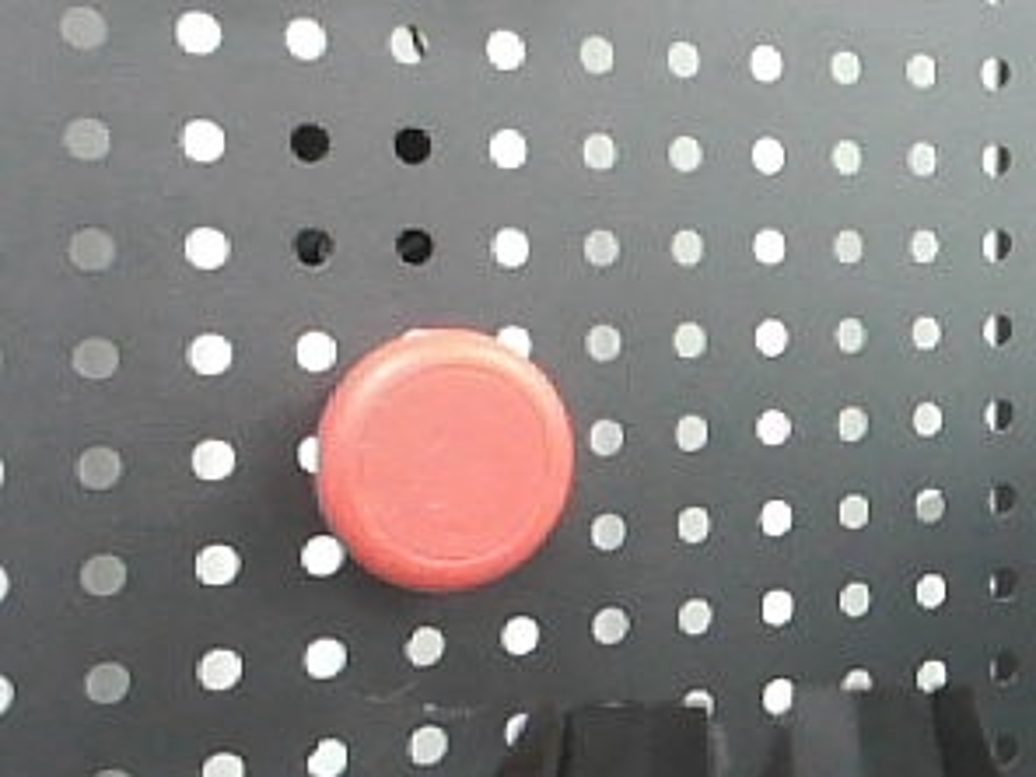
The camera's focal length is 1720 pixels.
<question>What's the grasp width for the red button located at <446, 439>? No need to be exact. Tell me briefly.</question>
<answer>4cm, roughly.</answer>
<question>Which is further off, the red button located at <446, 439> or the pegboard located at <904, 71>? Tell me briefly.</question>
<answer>Probably the pegboard.</answer>
